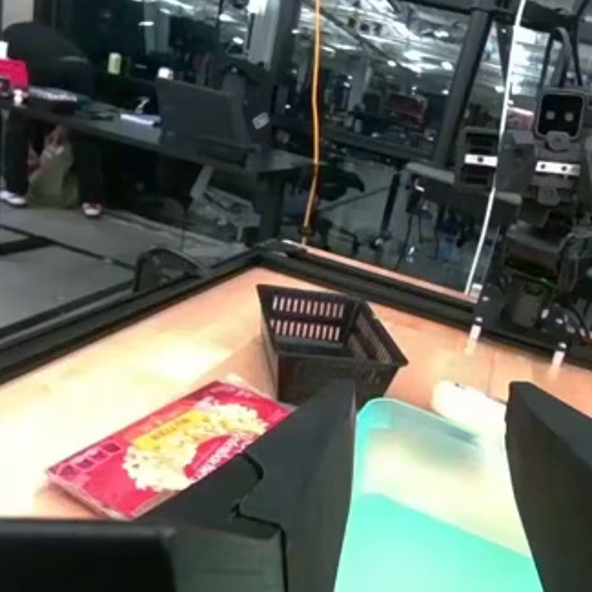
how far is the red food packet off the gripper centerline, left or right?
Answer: I'd say 15.4 centimetres to the left.
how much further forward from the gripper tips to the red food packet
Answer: The red food packet is 20.6 centimetres ahead.
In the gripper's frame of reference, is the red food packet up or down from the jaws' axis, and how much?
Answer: 16.2 centimetres down in the wrist view.
